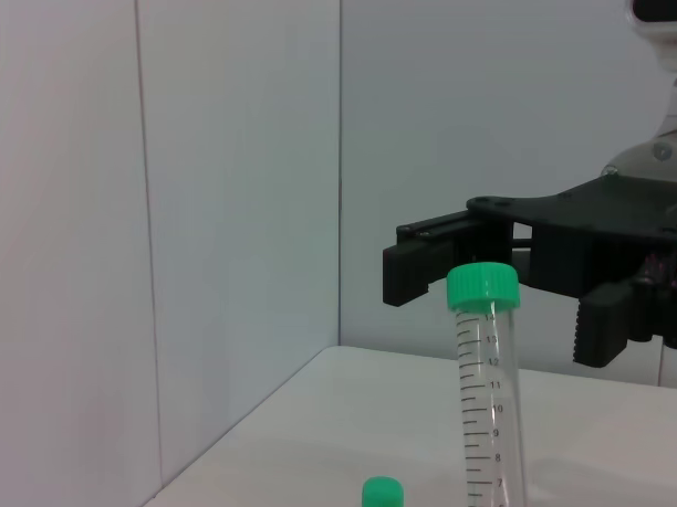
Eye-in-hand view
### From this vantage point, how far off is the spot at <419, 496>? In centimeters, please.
That's 54 cm.

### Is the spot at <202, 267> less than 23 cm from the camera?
nope

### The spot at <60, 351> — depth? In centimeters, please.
Roughly 42 cm from the viewpoint.

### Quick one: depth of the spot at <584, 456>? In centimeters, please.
Roughly 61 cm from the viewpoint.

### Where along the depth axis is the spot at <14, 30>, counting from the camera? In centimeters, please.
Looks like 36 cm.

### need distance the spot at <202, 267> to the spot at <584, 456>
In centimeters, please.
I'd say 38 cm.

